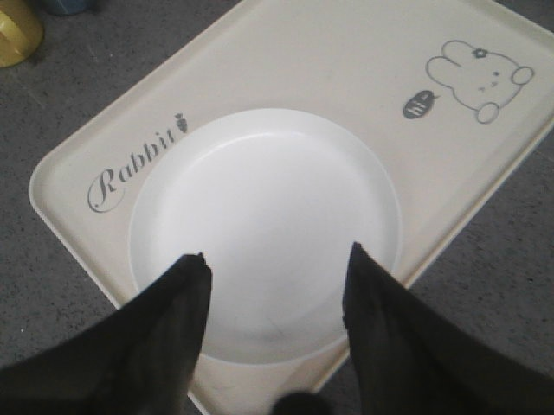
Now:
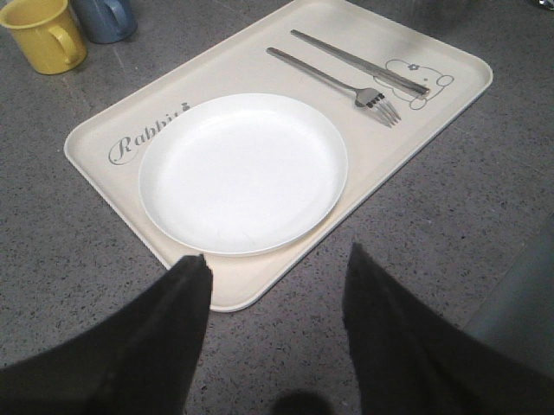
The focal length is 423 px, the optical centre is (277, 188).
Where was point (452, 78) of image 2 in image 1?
[532, 71]
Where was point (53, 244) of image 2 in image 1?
[31, 332]
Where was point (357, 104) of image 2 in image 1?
[406, 114]
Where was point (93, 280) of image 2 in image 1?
hidden
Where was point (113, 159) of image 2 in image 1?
[94, 204]
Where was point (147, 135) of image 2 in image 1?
[134, 165]
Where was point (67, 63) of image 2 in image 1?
[18, 54]
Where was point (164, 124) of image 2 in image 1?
[154, 148]
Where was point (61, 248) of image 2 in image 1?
[41, 339]
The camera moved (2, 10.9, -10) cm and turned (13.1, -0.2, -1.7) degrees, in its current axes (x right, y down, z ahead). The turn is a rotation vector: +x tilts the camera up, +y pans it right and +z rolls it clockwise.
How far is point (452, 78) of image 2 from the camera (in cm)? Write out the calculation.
Match in image 1: (532, 71)
Lens distortion: small
Corrected for the turn = (532, 71) rotated by (-13.1, 0.2, 1.7) degrees = (527, 178)
Parallax in y = 178 − 78 = 100 px
Pixels from centre = 178 − 188 = -10 px
Depth = (focal length × move down − pixels from centre × move ahead) / parallax = (423 × 10.9 − (-10) × (-10)) / 100 = (4610.7 − 100) / 100 = 4510.7 / 100 = 45.1 cm
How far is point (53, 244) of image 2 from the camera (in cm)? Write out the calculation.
Match in image 1: (31, 332)
Lens distortion: small
Corrected for the turn = (31, 332) rotated by (-13.1, 0.2, 1.7) degrees = (-1, 442)
Parallax in y = 442 − 244 = 198 px
Pixels from centre = 442 − 188 = 254 px
Depth = (focal length × move down − pixels from centre × move ahead) / parallax = (423 × 10.9 − 254 × (-10)) / 198 = (4610.7 − (-2540)) / 198 = 7150.7 / 198 = 36.1 cm
